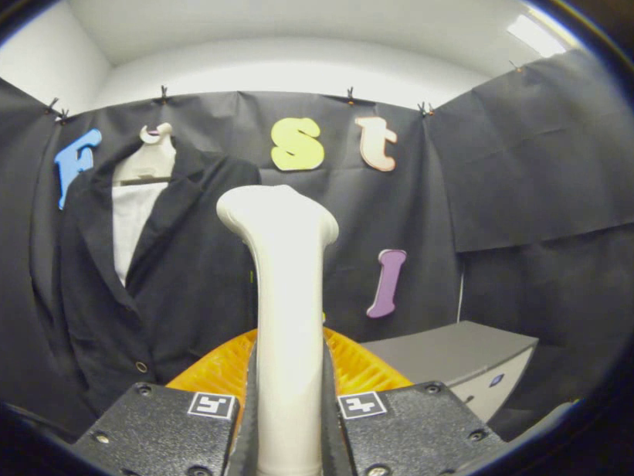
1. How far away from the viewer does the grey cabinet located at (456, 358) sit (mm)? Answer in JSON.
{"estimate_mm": 430}
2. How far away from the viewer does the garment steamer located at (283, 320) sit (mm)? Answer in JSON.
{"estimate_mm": 108}
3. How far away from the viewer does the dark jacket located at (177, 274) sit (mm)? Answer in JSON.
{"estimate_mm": 321}
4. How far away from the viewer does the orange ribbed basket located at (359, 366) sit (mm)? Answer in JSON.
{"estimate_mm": 95}
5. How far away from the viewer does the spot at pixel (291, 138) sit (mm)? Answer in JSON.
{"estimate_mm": 838}
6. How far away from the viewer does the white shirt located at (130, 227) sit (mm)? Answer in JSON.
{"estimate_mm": 315}
